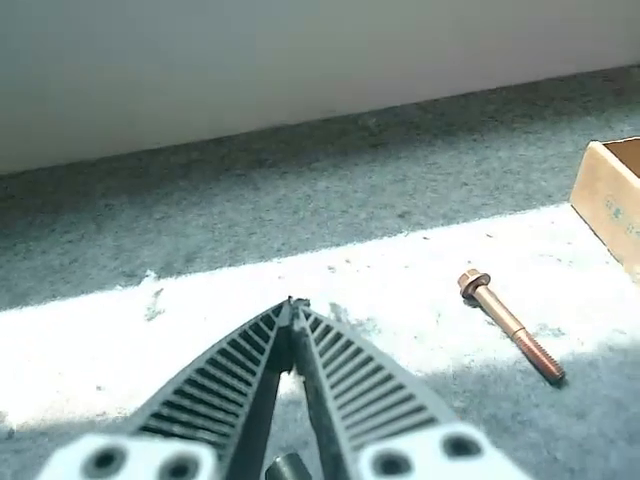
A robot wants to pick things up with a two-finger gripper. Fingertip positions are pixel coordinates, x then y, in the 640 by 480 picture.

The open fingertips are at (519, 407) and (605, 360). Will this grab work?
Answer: No

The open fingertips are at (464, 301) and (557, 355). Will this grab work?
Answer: No

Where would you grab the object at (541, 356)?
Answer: [[481, 336], [533, 317]]

